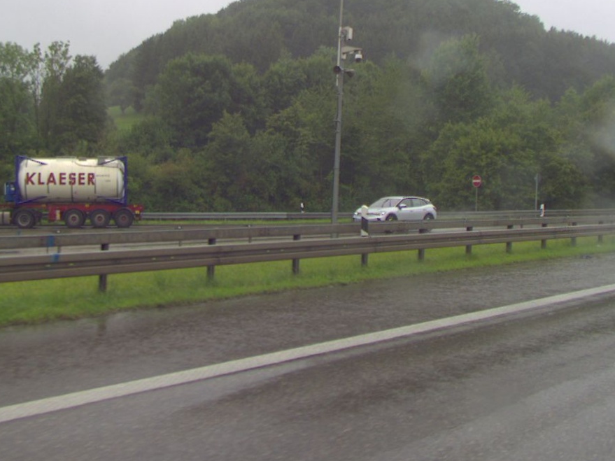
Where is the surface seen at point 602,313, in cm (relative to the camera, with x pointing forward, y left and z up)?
(944, -362, -98)

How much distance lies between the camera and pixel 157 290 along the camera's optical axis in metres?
9.58

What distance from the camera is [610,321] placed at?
8963 mm

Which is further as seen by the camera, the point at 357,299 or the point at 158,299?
the point at 357,299

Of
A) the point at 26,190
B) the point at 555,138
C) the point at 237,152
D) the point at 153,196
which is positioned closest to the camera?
the point at 26,190

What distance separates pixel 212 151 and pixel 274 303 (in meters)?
68.9

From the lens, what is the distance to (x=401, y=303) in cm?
981

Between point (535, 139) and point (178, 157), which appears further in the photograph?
point (178, 157)

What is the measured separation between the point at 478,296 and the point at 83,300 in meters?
5.70

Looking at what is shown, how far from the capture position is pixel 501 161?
56.3 m

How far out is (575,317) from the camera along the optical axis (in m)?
8.98

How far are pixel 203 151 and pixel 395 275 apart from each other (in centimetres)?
6757

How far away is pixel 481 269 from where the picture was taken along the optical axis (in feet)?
51.1

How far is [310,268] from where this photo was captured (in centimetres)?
1278

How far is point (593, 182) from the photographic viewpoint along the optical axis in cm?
6127

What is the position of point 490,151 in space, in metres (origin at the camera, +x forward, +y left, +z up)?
(57.05, -14.06, 6.03)

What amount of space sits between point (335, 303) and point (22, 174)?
101ft

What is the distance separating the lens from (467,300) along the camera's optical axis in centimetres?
1024

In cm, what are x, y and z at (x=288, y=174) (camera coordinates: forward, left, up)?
(7941, 229, 615)

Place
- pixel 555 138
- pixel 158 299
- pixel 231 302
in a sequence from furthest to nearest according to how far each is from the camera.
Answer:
pixel 555 138
pixel 231 302
pixel 158 299

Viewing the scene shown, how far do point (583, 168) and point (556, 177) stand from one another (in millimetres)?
2453

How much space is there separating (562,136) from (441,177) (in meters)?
9.90

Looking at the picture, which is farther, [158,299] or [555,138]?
[555,138]
